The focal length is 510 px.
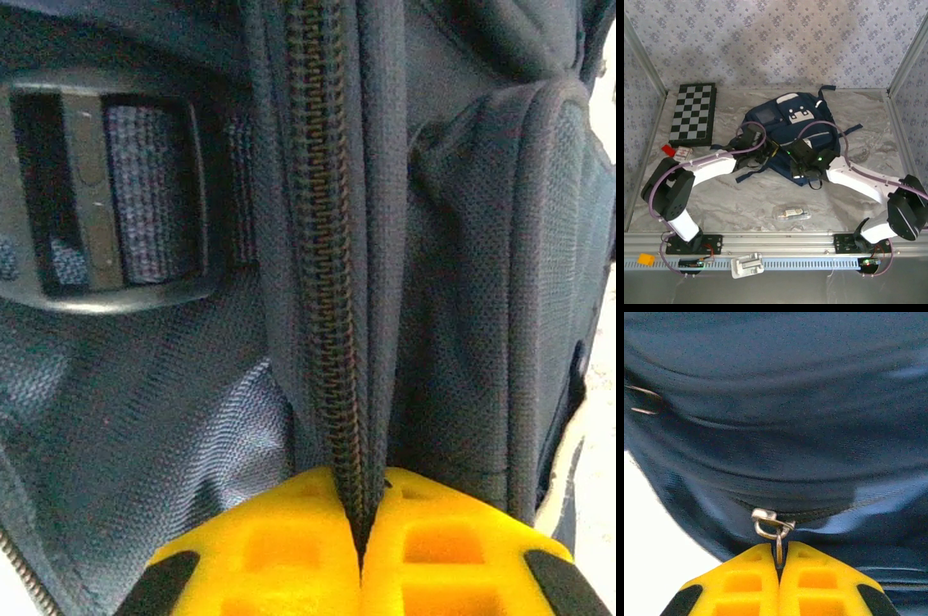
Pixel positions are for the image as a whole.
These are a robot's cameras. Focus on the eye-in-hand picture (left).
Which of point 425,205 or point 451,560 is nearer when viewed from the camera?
point 451,560

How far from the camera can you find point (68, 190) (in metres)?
0.072

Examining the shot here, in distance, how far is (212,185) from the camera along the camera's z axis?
3.15 inches

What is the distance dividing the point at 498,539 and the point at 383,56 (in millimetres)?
64

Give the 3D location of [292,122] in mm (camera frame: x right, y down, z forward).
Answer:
(-2, -24, 65)

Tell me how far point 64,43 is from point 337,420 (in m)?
0.063

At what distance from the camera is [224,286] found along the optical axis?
3.53 inches

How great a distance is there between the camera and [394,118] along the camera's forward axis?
0.222ft

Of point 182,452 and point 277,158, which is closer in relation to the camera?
point 277,158

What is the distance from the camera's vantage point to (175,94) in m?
0.073

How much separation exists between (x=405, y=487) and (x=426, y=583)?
0.076ft

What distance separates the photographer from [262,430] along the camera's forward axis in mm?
98

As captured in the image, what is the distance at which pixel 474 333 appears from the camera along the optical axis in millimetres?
85

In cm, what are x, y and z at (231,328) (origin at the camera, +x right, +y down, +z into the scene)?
(-1.3, 0.4, 9.1)

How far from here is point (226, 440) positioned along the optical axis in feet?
0.311

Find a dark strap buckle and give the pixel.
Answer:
(75,193)

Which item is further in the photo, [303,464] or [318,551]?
[303,464]
